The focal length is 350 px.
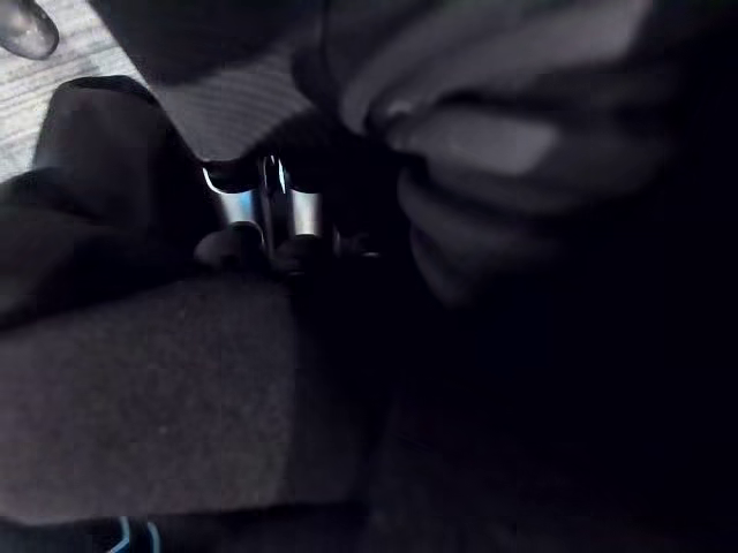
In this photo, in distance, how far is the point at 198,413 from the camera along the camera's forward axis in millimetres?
84

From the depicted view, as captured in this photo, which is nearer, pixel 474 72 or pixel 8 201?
pixel 474 72

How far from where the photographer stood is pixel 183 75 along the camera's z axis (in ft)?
0.295

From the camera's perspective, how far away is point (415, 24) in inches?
2.47

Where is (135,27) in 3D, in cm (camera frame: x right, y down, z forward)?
(-5.0, -5.3, 7.1)

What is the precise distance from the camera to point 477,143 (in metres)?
0.071

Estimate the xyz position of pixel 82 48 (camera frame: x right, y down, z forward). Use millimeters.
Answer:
(-452, -365, 525)

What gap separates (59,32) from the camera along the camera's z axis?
0.516 meters

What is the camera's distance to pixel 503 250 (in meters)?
0.079

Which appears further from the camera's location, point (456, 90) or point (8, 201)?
point (8, 201)

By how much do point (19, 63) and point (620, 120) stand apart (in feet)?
2.592

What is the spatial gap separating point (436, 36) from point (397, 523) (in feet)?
0.290

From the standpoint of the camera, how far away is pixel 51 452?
0.081 metres

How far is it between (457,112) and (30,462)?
0.124m

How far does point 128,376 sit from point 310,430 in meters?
0.050

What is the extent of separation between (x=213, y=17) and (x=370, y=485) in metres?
0.105

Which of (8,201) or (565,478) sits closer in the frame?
(565,478)

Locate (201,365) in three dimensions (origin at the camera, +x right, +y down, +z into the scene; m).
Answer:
(-0.046, 0.020, 0.091)

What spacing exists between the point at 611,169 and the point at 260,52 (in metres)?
0.081

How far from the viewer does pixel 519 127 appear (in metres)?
0.066

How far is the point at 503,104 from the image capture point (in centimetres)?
6.7
